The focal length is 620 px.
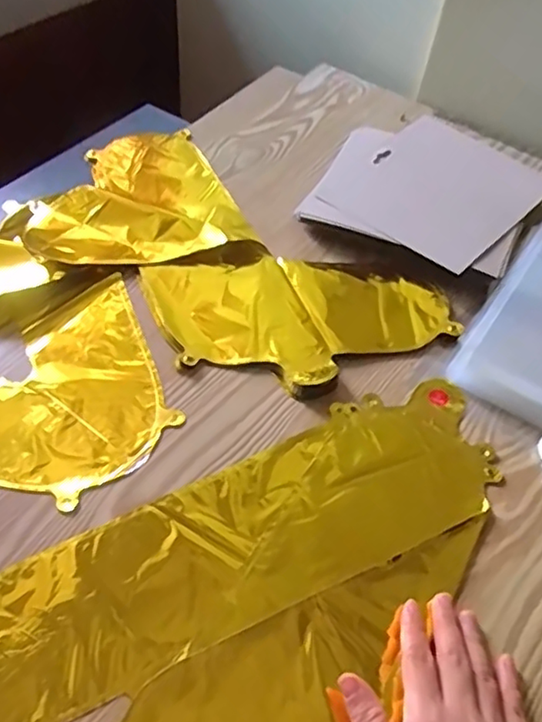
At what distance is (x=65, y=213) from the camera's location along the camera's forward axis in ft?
2.106

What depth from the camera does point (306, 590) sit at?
40.5 cm

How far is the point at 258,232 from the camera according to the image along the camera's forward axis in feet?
2.162

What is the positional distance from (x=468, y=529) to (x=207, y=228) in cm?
37.2

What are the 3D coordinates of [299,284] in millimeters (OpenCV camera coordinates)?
(25, -71, 598)

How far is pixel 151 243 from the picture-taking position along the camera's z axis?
1.988 feet

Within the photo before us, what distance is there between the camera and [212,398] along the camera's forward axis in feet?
1.665

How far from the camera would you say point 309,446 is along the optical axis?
48.3cm

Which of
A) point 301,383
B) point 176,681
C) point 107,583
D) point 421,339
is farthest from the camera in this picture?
point 421,339

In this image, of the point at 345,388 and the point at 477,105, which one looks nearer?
the point at 345,388

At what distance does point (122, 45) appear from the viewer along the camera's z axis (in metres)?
1.164

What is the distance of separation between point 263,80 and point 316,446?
55.4 centimetres

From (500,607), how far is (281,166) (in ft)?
1.708

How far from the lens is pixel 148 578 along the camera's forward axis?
1.319 ft

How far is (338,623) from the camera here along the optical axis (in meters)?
0.392

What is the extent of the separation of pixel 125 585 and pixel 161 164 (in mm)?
495

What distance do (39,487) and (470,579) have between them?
1.019 ft

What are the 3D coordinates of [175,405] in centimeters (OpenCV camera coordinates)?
(-7.9, 3.7, 49.9)

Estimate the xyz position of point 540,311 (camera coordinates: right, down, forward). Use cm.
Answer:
(22.7, -4.0, 56.5)

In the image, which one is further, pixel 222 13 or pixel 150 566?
pixel 222 13

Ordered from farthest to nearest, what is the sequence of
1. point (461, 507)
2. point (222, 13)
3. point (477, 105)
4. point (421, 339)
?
point (222, 13)
point (477, 105)
point (421, 339)
point (461, 507)

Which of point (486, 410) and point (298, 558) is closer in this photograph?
point (298, 558)

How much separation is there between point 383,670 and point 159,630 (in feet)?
0.463
